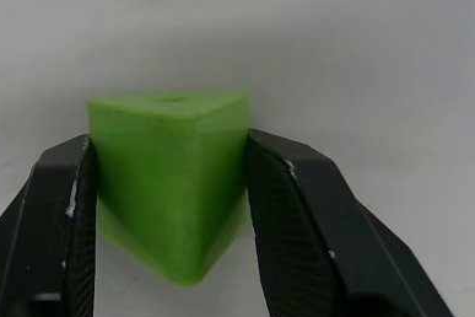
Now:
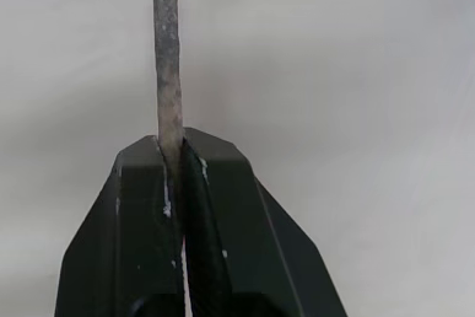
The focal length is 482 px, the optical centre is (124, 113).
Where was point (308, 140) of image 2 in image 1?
[257, 81]
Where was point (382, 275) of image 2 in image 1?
hidden
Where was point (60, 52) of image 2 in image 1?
out of view
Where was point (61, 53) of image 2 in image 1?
out of view
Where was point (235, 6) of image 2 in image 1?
out of view
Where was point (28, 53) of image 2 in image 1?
out of view
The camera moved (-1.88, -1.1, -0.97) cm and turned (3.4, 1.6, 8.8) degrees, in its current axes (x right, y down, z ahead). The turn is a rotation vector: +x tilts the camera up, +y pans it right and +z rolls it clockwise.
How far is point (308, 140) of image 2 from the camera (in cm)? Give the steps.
Match in image 1: (257, 81)
Lens distortion: small
Without the rotation = (257, 81) rotated by (-3.4, -1.6, -8.8) degrees = (238, 91)
Disparity in x = 238 − 308 = -70 px
Pixels from centre = 238 − 124 = 114 px
Depth = (focal length × move right − pixels from centre × move ahead) / disparity = (482 × (-1.88) − 114 × (-0.97)) / (-70) = (-906.16 − (-110.58)) / (-70) = -795.58 / (-70) = 11.4 cm
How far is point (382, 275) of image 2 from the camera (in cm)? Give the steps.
Match in image 1: hidden, so can't triangulate
Depth by eye ≈ 10.9 cm
